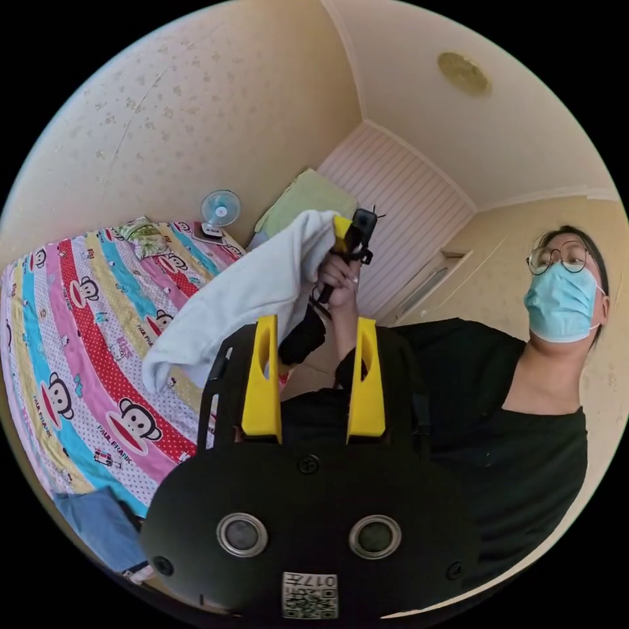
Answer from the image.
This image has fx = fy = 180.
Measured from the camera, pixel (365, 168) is 1.88 meters away.
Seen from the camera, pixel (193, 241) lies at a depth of 1.16 meters.
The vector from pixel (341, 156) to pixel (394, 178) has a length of 0.77 meters.
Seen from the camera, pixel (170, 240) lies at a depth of 0.98 meters.
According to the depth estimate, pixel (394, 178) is 1.85 meters from the camera.
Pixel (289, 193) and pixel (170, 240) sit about 1.63 meters from each other.
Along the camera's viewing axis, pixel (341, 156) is 1.89 meters out.
